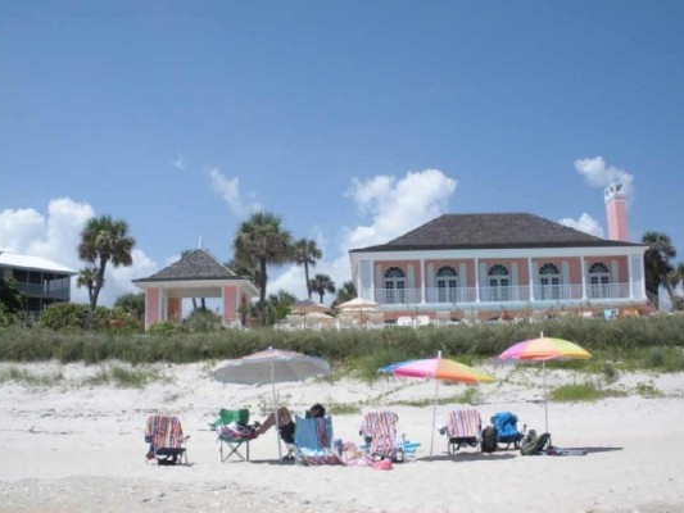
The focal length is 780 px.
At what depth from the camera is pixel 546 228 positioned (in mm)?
37801

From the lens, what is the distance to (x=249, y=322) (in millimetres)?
28832

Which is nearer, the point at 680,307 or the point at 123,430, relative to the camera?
the point at 123,430

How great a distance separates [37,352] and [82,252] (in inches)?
785

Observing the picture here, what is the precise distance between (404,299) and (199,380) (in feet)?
50.6

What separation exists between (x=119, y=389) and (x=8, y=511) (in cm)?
1185

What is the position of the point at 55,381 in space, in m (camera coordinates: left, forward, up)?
(7.86, 21.50, -3.44)

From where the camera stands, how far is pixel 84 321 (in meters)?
27.9

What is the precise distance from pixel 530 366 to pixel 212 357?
29.8 ft

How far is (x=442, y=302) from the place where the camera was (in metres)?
35.5

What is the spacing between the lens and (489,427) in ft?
42.3

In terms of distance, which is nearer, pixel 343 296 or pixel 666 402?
pixel 666 402

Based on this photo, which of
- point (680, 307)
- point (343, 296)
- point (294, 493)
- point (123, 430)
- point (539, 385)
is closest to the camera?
point (294, 493)

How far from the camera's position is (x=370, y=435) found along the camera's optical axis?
40.1 ft

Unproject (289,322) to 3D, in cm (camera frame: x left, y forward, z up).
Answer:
(173, 2571, -218)

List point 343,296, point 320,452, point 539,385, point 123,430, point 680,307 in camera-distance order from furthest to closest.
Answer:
point 343,296, point 680,307, point 539,385, point 123,430, point 320,452

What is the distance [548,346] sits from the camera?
1252 centimetres

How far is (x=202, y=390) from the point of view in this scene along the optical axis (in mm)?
20961

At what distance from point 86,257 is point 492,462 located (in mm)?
34246

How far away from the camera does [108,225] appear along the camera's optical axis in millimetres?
42275

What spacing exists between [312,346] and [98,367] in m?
6.10

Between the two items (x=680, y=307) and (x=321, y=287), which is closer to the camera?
(x=680, y=307)

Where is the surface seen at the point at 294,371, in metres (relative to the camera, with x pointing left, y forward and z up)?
(0.83, 13.61, -2.00)
